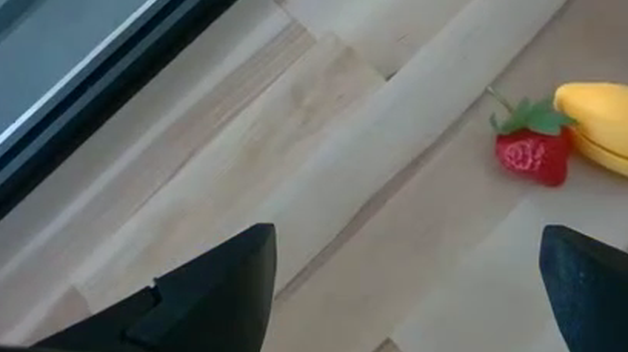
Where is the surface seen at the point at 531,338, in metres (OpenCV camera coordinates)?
(0.094, 0.071, 0.209)

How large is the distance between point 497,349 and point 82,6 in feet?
5.026

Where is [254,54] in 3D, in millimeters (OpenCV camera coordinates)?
(-31, -66, 271)

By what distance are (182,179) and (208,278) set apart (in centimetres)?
19.4

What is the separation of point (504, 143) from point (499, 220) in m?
0.038

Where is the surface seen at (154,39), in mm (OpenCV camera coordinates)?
(-82, -72, 266)

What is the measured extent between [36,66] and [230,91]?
1.389m

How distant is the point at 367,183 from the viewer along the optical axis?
24.1cm

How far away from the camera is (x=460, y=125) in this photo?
0.770 feet

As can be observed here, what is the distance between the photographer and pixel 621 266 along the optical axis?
0.258 ft

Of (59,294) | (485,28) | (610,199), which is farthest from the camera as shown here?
(59,294)

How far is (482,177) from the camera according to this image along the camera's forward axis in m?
0.227

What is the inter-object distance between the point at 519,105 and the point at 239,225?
0.145 m

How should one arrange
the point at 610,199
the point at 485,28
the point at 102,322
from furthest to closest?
the point at 485,28, the point at 610,199, the point at 102,322

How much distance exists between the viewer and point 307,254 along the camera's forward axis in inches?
9.50

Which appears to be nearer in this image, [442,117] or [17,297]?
[442,117]

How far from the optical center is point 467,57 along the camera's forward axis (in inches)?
9.48

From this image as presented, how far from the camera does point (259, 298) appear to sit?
9.5 cm

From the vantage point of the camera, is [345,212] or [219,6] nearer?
[345,212]

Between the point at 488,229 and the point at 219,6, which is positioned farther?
the point at 219,6

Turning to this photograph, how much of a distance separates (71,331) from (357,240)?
179 mm

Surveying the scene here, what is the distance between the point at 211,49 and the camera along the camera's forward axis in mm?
277

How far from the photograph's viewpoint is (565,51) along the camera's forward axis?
0.752ft
